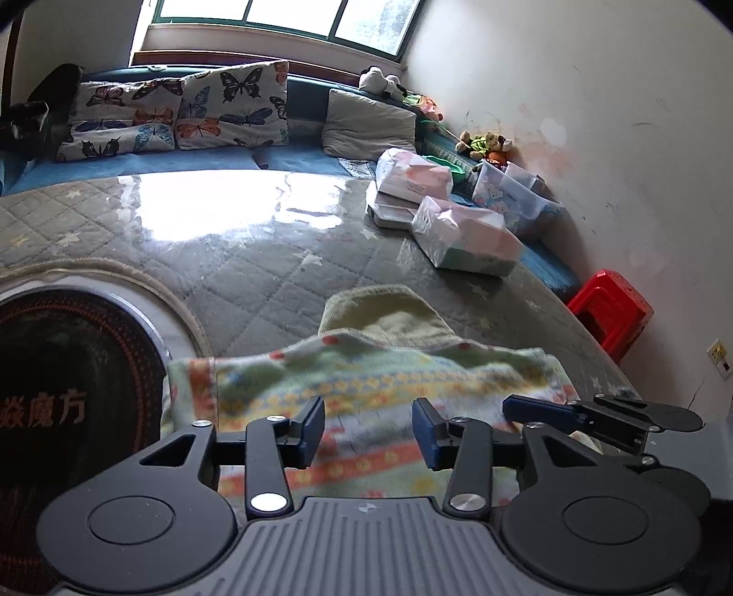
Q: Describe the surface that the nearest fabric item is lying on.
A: It lies on a grey tabletop covering with a quilted diamond pattern and small stars.
Q: The patterned garment at <366, 390> is how far from the camera? In metres, please.
A: Around 0.196 meters.
Q: which one closer to camera, pixel <423, 162> or pixel <194, 181>?
A: Pixel <194, 181>.
Q: Camera distance of pixel <377, 341>? In metres, please.
A: Around 0.229 meters.
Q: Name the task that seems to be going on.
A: Handling or folding a piece of fabric
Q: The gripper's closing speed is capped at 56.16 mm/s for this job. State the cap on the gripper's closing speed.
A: The closing speed is capped at 56.16 mm/s.
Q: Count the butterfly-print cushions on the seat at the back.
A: There are two butterfly-print cushions.
